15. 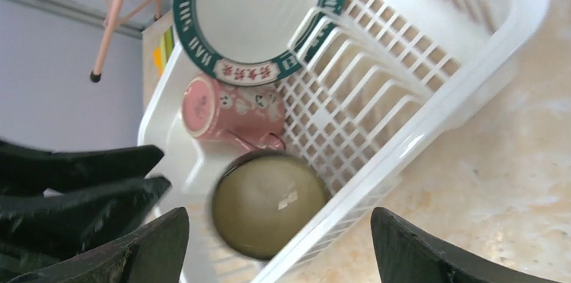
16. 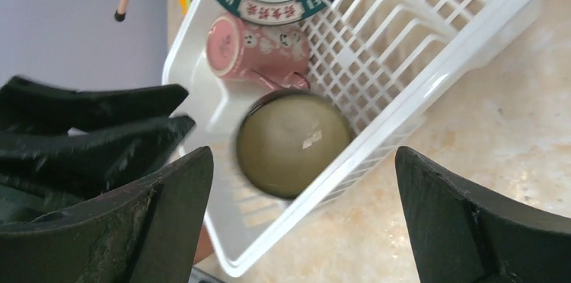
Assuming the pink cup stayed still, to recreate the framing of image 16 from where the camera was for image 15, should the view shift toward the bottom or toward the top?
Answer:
toward the bottom
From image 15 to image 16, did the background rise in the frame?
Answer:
yes
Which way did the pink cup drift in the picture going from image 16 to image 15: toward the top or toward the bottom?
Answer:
toward the bottom
